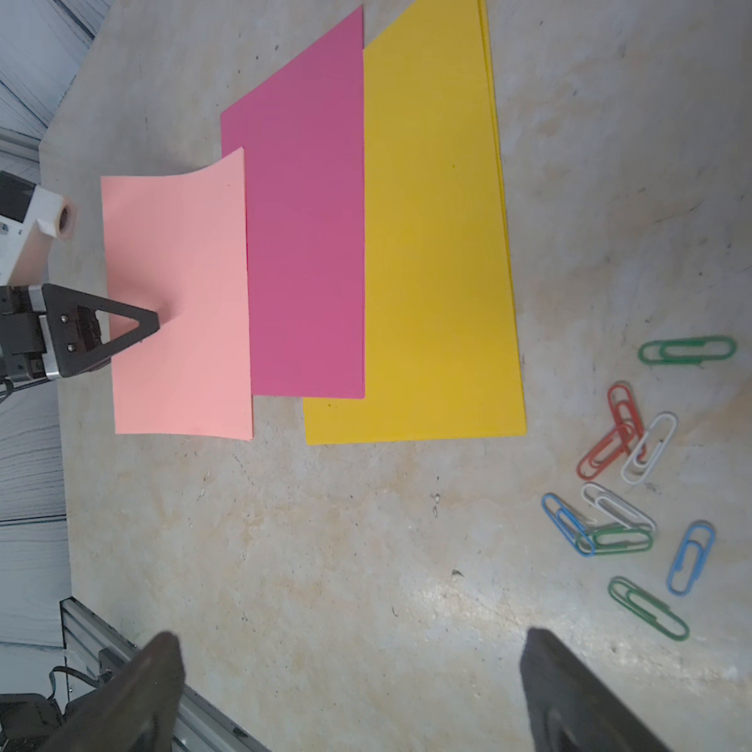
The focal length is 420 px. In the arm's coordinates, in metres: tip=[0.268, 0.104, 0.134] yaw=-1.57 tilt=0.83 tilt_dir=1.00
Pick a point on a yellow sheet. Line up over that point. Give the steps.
Yellow sheet: pixel (437, 261)
Where the gripper would land: (549, 512)
Error right in the picture ≈ -0.057 m
Error up in the picture ≈ 0.111 m
Picture right, in the arm's axes = (cos(yaw), sin(yaw)) = (cos(-1.57), sin(-1.57)) = (0.001, -1.000)
Picture up, in the arm's axes = (-sin(yaw), cos(yaw)) = (1.000, 0.001)
Move = error right × picture right + error up × picture up = -0.057 × (0.001, -1.000) + 0.111 × (1.000, 0.001) = (0.111, 0.057) m
Goal = tip + move = (0.268, 0.104) + (0.111, 0.057) = (0.379, 0.161) m
Length of the move = √(0.111² + 0.057²) = 0.125 m
Lined up already (within 0.02 m)? 0.125 ≥ 0.02, so no
